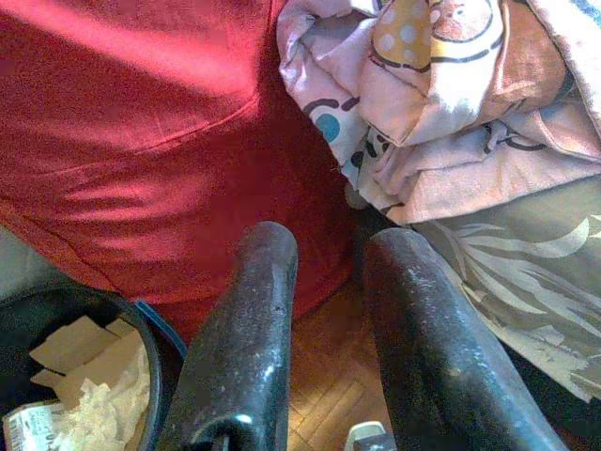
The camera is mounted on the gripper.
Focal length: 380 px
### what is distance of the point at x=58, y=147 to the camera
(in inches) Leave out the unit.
10.3

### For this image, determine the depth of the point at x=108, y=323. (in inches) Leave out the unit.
20.2

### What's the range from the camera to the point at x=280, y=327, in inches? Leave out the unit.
2.5

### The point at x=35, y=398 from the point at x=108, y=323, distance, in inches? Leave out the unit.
6.2

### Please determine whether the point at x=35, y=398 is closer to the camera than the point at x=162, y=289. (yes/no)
No.

